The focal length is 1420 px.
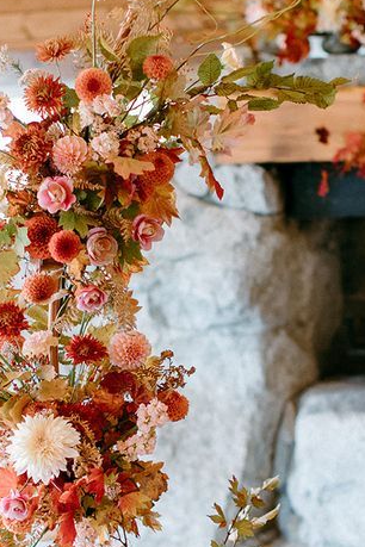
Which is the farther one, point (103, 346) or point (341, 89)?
point (341, 89)

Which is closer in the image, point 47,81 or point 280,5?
point 47,81

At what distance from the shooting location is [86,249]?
92.2 inches

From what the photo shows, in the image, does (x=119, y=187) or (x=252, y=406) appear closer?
(x=119, y=187)

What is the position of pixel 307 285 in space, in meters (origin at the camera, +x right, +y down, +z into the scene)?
(0.41, 0.04, 4.70)

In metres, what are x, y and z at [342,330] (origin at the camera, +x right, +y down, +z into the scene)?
(0.58, 0.21, 5.10)

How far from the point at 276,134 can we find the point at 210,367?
76 cm

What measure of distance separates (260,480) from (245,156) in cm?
102

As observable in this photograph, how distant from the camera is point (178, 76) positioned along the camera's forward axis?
238 centimetres

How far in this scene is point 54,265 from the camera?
239 centimetres

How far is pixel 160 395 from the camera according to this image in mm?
2405

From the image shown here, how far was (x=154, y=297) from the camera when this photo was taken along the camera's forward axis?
14.7 ft

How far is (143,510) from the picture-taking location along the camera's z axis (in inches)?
93.9

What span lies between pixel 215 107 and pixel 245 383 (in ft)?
6.87

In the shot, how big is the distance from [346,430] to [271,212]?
0.72 meters

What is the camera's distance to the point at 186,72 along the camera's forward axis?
2469mm

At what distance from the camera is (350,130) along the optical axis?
169 inches

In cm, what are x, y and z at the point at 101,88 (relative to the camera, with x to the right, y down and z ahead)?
(-13, -30, 229)

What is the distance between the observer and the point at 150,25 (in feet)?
7.97

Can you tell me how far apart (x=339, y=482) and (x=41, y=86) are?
2283 mm

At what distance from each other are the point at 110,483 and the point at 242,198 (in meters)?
2.18
